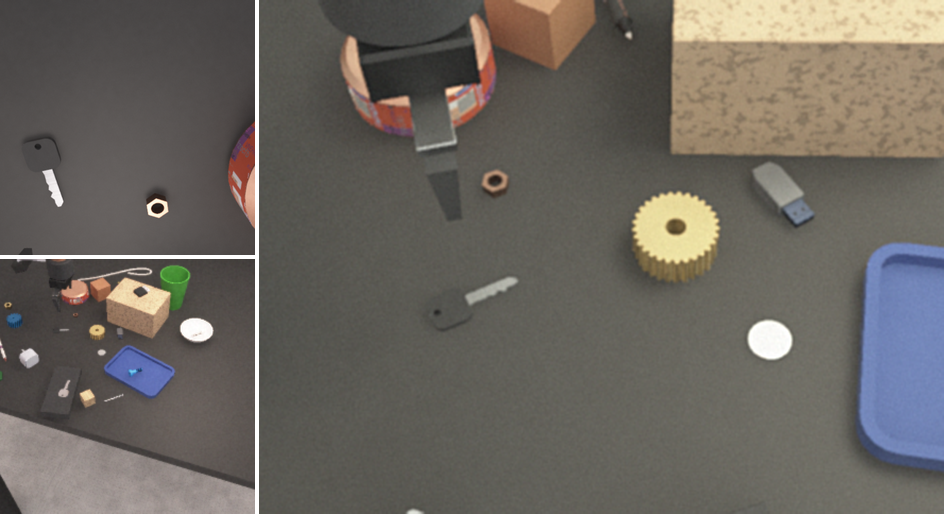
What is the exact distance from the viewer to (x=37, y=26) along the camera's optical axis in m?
0.159

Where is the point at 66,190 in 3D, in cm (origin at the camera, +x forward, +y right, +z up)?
(19.5, -3.9, -4.0)

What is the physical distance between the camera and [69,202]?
198 mm

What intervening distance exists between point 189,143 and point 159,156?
20 millimetres

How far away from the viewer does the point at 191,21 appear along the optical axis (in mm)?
161

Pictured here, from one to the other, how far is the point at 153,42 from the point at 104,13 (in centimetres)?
3.0

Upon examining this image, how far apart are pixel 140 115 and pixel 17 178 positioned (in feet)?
0.287

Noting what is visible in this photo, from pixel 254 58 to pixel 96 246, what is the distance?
6.27 inches

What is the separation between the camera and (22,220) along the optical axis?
0.202m

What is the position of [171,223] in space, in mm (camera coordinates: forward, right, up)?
(207, 30, -66)

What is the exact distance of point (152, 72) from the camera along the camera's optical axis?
0.170 metres

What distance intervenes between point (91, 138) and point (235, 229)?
120 mm

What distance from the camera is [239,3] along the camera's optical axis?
0.159 meters

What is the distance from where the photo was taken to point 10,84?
16.9 cm

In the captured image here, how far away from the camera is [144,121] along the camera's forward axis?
18.0cm

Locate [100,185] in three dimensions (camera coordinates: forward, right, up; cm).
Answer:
(19.5, -1.7, -3.7)

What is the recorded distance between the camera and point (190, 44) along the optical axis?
0.165 m
